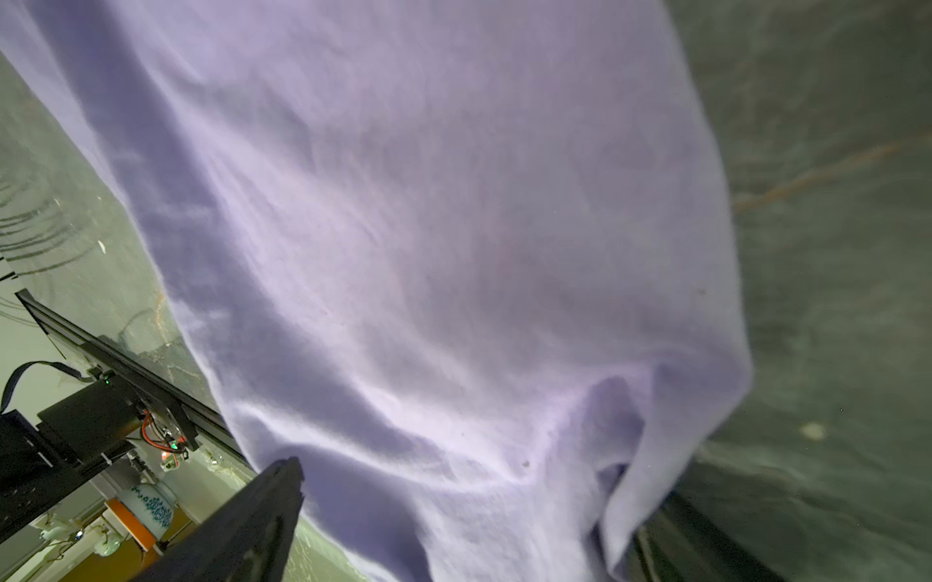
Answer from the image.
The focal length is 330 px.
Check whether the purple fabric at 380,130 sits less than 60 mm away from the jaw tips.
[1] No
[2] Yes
[1] No

